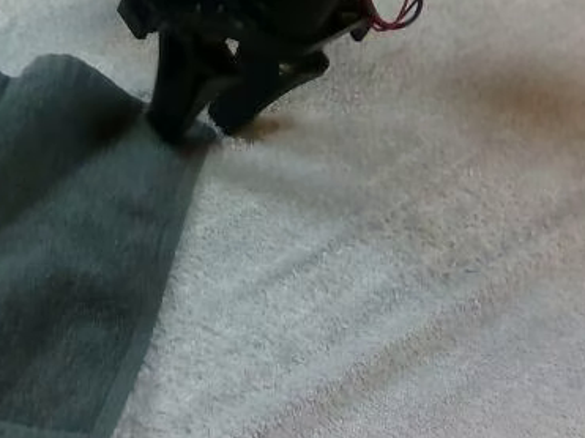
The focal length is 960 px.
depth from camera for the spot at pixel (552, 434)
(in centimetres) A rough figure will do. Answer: 45 centimetres
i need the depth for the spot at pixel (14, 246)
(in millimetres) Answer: 454 millimetres
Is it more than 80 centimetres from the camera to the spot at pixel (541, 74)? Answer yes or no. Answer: no
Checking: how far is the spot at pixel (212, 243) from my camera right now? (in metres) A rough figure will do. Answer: 0.48 metres
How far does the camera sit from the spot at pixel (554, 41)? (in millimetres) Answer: 628 millimetres
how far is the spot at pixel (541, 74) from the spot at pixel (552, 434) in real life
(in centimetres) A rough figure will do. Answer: 25 centimetres
